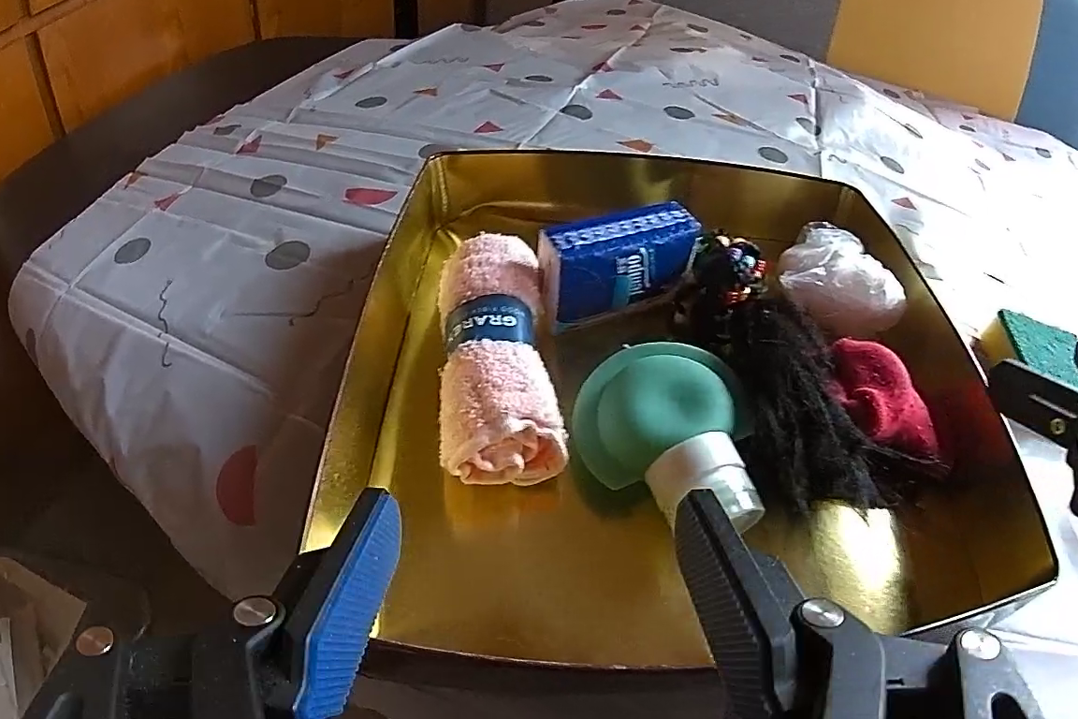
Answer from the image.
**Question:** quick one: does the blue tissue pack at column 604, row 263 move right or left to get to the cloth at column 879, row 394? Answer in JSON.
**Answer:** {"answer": "right"}

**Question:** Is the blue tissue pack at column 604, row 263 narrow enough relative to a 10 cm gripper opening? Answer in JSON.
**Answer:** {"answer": true}

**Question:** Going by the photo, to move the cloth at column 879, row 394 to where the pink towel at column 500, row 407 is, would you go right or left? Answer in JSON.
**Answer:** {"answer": "left"}

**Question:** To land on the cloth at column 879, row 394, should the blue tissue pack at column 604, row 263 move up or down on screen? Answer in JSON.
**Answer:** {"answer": "down"}

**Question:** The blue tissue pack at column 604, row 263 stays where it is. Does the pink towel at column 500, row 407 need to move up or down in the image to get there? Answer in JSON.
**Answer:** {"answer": "up"}

